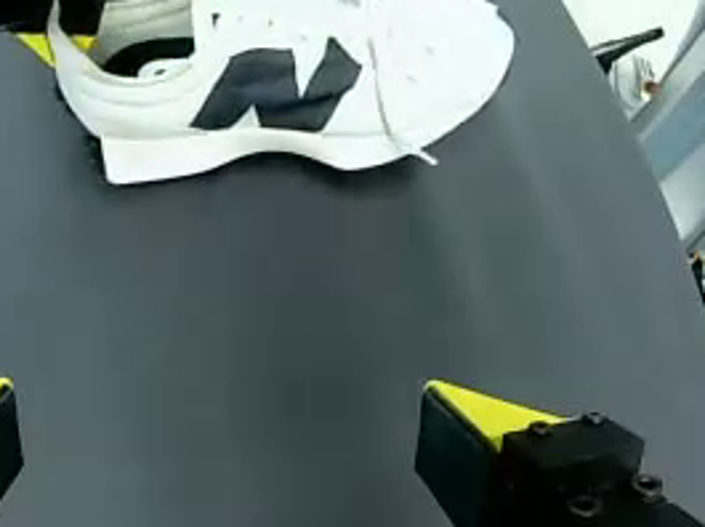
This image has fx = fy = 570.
Find the difference in distance from the camera, the spot at pixel (x=637, y=256) versus the shoe at (x=293, y=73).
(A) 0.118 m
(B) 0.062 m
(A) 0.118 m
how much further is the spot at pixel (x=690, y=110) than the spot at pixel (x=129, y=419) from the cam
(A) 0.563 m
(B) 0.356 m
(B) 0.356 m
From this vantage point, how far off is the spot at pixel (x=655, y=256)?
(A) 0.040 m
(B) 0.087 m
(C) 0.421 m
(D) 0.192 m
(C) 0.421 m
How far does the camera sit from the spot at pixel (x=458, y=352)?
(A) 0.359 m
(B) 0.668 m
(C) 0.193 m
(D) 1.241 m
(A) 0.359 m
Tell me the distance between the shoe at (x=293, y=73) and the spot at pixel (x=655, y=256).
(A) 0.100 m
(B) 0.181 m
(C) 0.055 m
(D) 0.330 m
(D) 0.330 m
What distance separates the spot at pixel (x=594, y=14) from the camera?
(A) 1.062 m
(B) 2.705 m
(C) 1.695 m
(D) 0.665 m
(C) 1.695 m
Depth estimate for the spot at pixel (x=230, y=272), please.
(A) 0.572 m
(B) 0.347 m
(B) 0.347 m
Length of the straight line joining the spot at pixel (x=129, y=419) and the spot at pixel (x=230, y=272)?
(A) 0.110 m
(B) 0.232 m
(C) 0.160 m
(D) 0.337 m
(A) 0.110 m
